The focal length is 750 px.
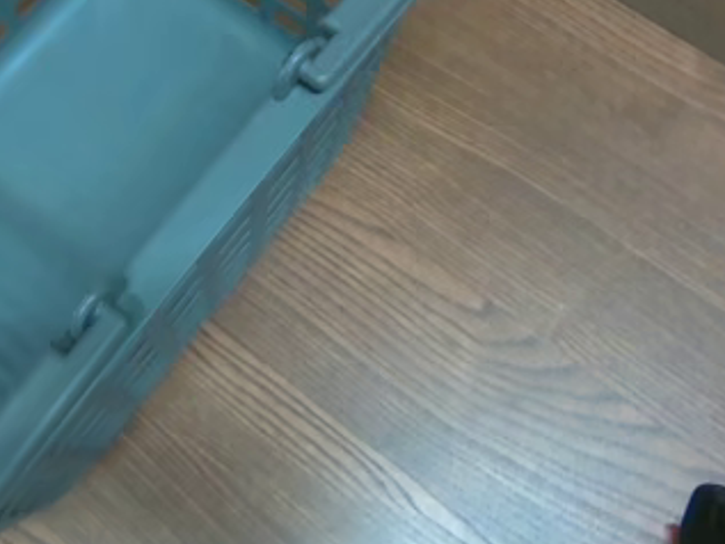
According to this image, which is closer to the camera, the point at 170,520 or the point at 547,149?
the point at 170,520

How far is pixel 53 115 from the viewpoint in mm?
491

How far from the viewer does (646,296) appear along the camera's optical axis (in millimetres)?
513

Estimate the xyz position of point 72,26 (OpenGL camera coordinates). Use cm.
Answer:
(-20.8, 17.6, -50.9)

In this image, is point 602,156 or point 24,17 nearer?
point 24,17

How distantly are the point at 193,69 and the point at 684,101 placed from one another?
350 millimetres

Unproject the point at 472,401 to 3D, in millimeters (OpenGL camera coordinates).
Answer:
(68, -82, -483)

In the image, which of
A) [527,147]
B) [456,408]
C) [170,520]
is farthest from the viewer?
[527,147]

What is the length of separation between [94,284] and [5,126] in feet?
0.431

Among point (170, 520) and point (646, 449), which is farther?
point (646, 449)

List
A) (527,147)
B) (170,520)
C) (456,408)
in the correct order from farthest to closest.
(527,147) → (456,408) → (170,520)

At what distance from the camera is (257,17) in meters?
0.514

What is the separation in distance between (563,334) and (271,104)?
327 millimetres

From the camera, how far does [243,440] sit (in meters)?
0.462

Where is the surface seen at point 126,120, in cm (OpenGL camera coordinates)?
(-16.3, 10.5, -49.6)

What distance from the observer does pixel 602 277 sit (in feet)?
1.686

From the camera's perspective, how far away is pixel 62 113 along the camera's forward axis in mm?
492

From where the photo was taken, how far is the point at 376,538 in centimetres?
45.5

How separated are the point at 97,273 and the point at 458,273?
23.8cm

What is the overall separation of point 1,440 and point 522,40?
476mm

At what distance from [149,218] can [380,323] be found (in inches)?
6.59

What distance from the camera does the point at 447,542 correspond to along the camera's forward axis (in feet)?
1.505

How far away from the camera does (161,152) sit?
19.41 inches
